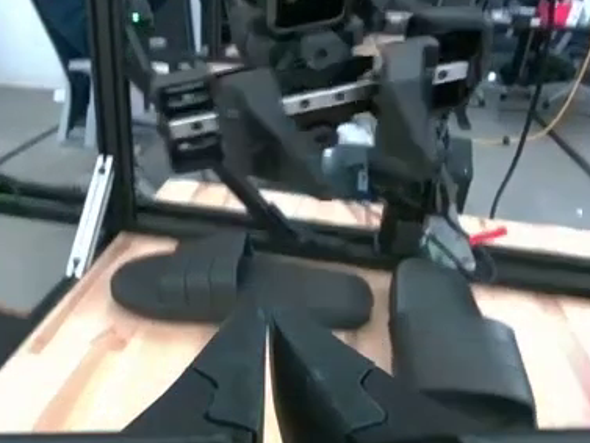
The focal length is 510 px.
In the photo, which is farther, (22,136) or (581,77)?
(581,77)

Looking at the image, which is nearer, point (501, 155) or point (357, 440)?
point (357, 440)

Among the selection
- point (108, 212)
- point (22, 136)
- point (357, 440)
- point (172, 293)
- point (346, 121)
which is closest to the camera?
point (357, 440)

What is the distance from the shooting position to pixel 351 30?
275mm

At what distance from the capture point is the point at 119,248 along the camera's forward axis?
0.626 meters

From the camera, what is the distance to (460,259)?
24.35 inches

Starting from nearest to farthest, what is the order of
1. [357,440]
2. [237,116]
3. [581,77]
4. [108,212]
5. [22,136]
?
[357,440] < [237,116] < [108,212] < [22,136] < [581,77]

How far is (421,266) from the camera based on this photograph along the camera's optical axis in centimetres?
57.3

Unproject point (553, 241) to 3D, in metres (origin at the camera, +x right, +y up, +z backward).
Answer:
(0.336, -0.027, -0.718)

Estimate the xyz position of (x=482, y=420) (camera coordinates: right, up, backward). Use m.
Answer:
(0.143, -0.153, -0.408)

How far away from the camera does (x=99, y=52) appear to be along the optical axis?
1.816 ft

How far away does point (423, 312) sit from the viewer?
47.1 centimetres

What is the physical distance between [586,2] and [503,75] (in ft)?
3.441

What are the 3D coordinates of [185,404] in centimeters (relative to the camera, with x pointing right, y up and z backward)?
(-1.4, -2.3, -6.3)

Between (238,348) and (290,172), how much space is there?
160 millimetres

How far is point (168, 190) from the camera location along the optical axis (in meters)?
0.775

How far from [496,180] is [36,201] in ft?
9.479

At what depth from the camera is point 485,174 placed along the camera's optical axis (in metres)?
3.225

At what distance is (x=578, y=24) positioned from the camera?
3723mm

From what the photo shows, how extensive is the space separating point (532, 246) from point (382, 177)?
0.826ft

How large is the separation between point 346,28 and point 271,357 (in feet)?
0.734

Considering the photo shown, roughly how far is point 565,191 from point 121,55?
3.098 metres
